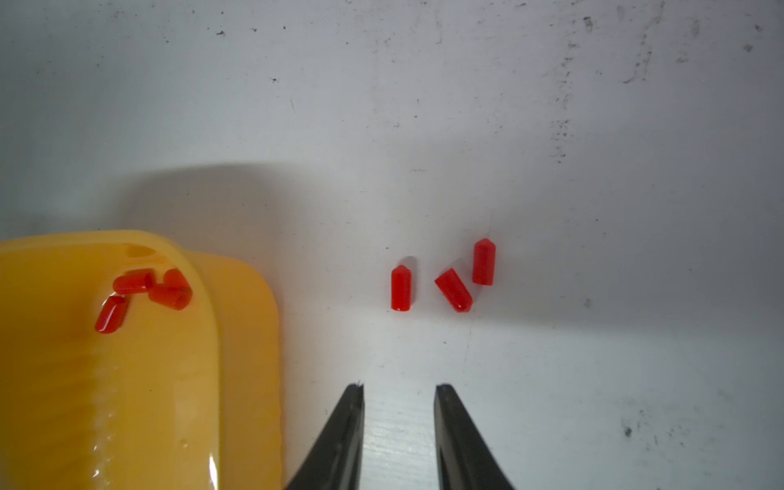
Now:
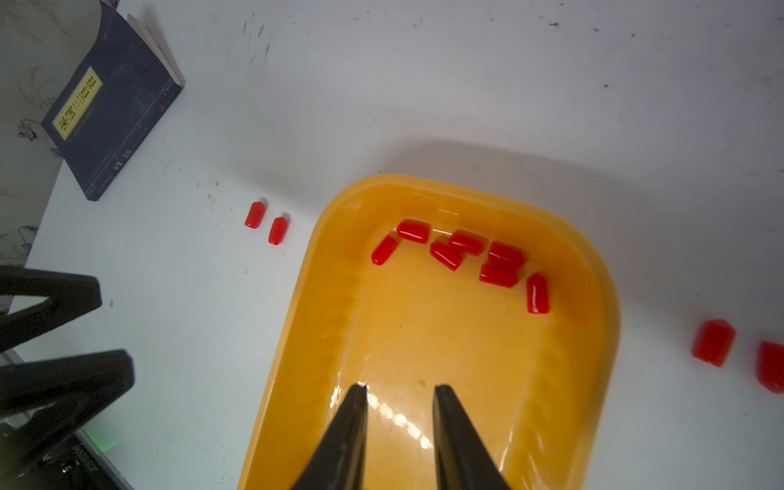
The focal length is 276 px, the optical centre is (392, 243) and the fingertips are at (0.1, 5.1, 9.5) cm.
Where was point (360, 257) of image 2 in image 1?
[86, 332]
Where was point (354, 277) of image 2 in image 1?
[86, 356]
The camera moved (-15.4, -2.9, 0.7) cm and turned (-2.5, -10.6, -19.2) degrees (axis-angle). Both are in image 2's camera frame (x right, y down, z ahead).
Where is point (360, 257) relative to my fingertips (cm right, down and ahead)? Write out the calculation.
Same point in image 1: (86, 332)
Lens distortion: small
With the camera's turn undone = (86, 332) rotated by (2.5, 10.6, 19.2) degrees = (174, 226)
Shift in x = 174 - 360 = -186 px
Pixels from centre = 174 - 392 = -218 px
Depth = (focal length * move right - pixels from centre * move ahead) / shift = (276 * (-15.4) - (-218) * 0.7) / (-186) = (-4250.4 - (-152.6)) / (-186) = -4097.8 / (-186) = 22.0 cm
Right of the camera = (x - centre x) * depth / focal length = (360 - 392) * 22.0 / 276 = -2.6 cm
Down from the camera = (y - centre y) * depth / focal length = (257 - 243) * 22.0 / 276 = 1.1 cm
From the fingertips = (right, down, depth) - fingertips = (-2.6, 1.1, 22.0) - (0.1, 5.1, 9.5) = (-2.7, -4.0, 12.5) cm
Between the fingers? no
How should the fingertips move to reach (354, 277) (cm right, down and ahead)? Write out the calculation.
Same point in image 1: (86, 356)
Lens distortion: small
With the camera's turn undone = (86, 356) rotated by (2.5, 10.6, 19.2) degrees = (169, 245)
Shift in x = 169 - 354 = -185 px
Pixels from centre = 169 - 392 = -223 px
Depth = (focal length * move right - pixels from centre * move ahead) / shift = (276 * (-15.4) - (-223) * 0.7) / (-185) = (-4250.4 - (-156.1)) / (-185) = -4094.3 / (-185) = 22.1 cm
Right of the camera = (x - centre x) * depth / focal length = (354 - 392) * 22.1 / 276 = -3.0 cm
Down from the camera = (y - centre y) * depth / focal length = (277 - 243) * 22.1 / 276 = 2.7 cm
From the fingertips = (right, down, depth) - fingertips = (-3.0, 2.7, 22.1) - (0.1, 5.1, 9.5) = (-3.1, -2.4, 12.6) cm
Between the fingers? no
